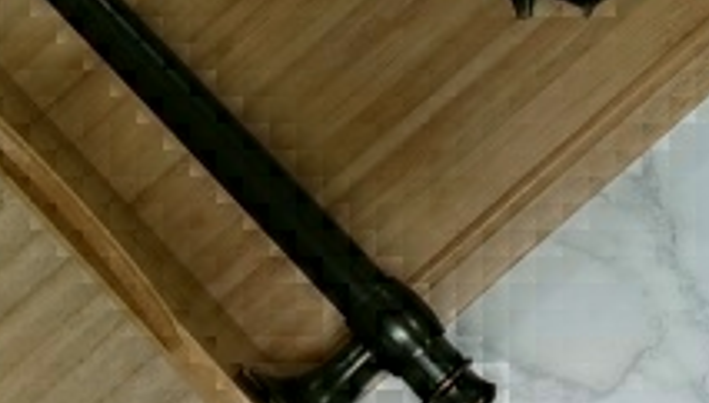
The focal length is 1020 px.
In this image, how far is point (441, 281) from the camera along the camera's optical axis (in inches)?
16.86

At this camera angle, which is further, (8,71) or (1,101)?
(8,71)

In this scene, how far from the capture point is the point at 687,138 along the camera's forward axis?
1.428 feet

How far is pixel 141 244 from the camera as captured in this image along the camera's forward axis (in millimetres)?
399

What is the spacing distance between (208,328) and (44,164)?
3.30 inches

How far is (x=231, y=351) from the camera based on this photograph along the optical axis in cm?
38.0

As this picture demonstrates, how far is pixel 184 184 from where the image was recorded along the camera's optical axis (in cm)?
44.4

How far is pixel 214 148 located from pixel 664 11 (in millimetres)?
198

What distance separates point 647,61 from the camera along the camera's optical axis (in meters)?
0.43

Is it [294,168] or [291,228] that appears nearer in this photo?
[291,228]

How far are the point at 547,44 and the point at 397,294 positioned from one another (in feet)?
0.45

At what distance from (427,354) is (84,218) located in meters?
0.13

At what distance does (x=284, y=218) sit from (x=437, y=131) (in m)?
0.09

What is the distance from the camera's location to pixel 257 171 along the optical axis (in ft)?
1.25

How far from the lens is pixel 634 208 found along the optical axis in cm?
43.4

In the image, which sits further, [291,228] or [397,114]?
[397,114]

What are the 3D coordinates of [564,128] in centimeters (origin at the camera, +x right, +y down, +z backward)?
(8.8, -3.1, -43.0)

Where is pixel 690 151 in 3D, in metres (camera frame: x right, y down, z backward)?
(0.142, -0.021, -0.434)

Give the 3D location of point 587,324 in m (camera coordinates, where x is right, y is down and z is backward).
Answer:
(0.097, 0.051, -0.429)

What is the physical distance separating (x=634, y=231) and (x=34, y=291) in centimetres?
25.6

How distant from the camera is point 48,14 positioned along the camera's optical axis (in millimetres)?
458
